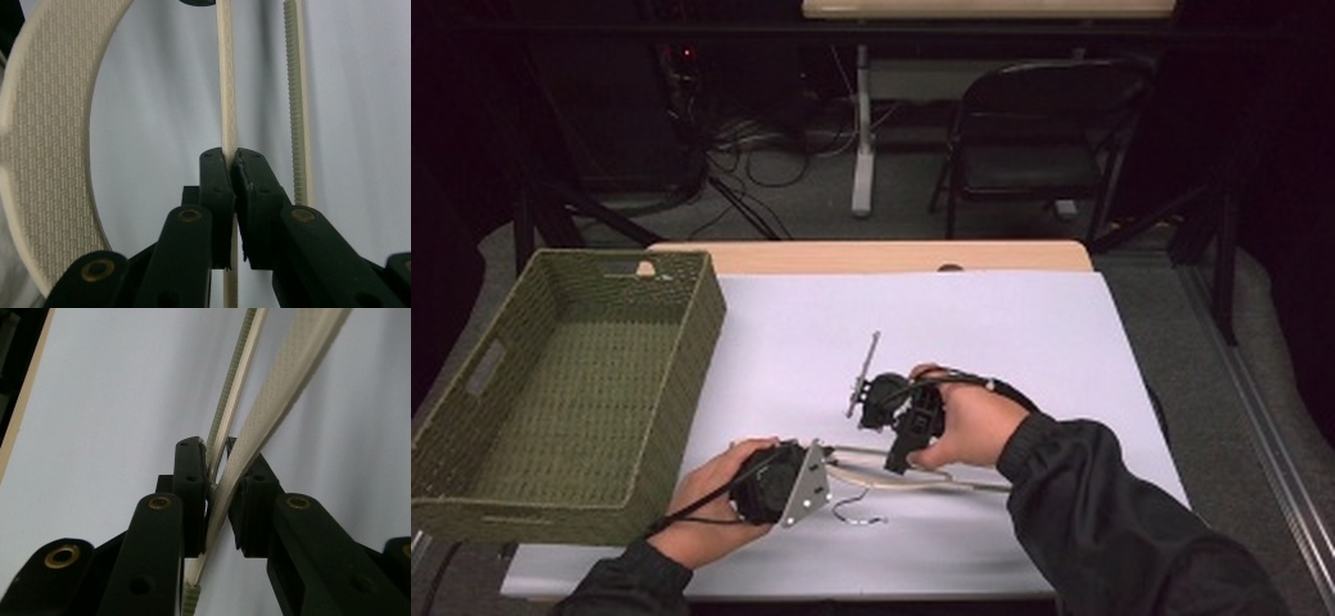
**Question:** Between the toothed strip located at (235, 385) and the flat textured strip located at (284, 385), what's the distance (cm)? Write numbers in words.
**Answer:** Three centimetres

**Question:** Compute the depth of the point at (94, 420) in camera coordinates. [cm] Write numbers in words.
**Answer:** Twenty-eight centimetres

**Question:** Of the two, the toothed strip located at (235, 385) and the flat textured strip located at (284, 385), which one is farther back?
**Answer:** The toothed strip

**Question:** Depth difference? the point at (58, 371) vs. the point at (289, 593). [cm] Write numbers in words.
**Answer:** Twenty-eight centimetres

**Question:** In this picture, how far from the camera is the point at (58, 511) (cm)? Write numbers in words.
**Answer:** Twenty-seven centimetres

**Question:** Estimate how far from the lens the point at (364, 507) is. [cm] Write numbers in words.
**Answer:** Fourteen centimetres

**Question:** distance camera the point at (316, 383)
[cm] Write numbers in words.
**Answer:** Seventeen centimetres

